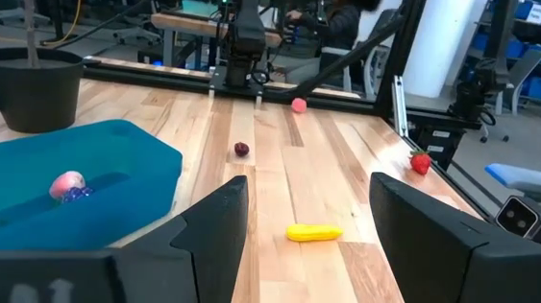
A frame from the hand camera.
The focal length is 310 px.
Projected onto the approach axis, the distance from the fingertips to the pink ball near (x=69, y=179) comes to 7 inches.
With respect to the gripper tips, the lateral displacement of the pink ball near (x=69, y=179) is 9 inches to the left.
